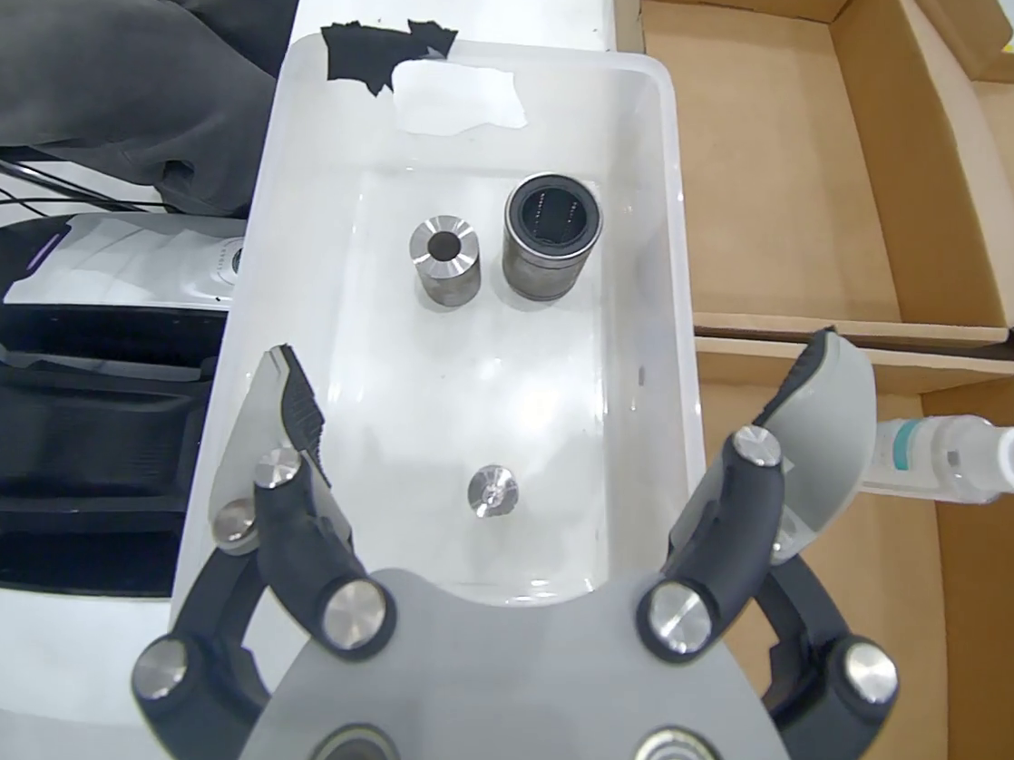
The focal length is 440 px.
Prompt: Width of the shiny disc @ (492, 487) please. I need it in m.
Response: 0.025 m

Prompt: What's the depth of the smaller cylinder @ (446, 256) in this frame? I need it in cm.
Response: 24.9 cm

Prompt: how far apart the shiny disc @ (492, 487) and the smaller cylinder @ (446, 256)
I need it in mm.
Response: 128 mm

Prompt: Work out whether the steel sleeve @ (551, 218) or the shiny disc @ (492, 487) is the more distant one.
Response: The steel sleeve

